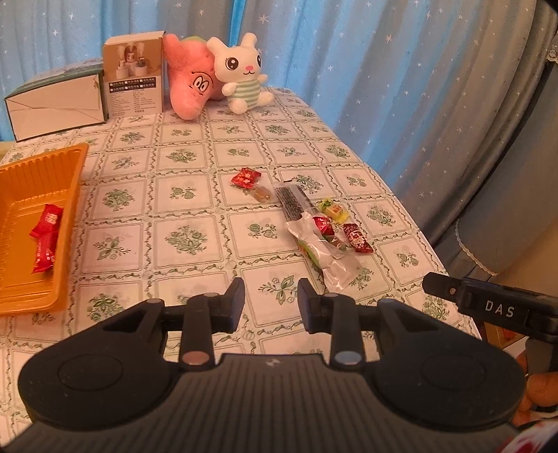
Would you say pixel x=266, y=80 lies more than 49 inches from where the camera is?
No
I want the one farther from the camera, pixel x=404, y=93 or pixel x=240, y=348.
pixel x=404, y=93
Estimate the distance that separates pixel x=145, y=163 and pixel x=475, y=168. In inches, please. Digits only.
51
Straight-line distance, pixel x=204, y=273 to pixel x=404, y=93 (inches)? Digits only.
37
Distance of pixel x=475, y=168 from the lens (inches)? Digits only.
37
